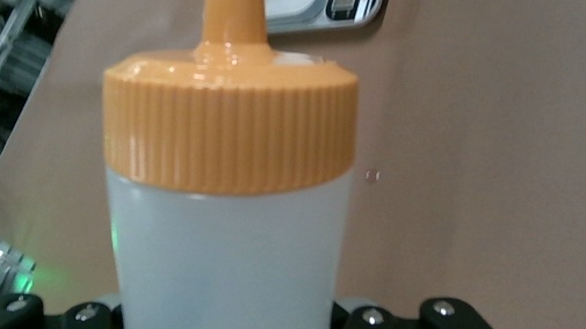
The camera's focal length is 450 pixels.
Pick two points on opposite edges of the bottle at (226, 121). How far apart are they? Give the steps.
True size ≈ 4.6 cm
Edges: (105, 121), (355, 121)
Size in pixels = 355 - 105 = 250 px
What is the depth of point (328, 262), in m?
0.10
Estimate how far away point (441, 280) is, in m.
0.27
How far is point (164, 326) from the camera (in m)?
0.08
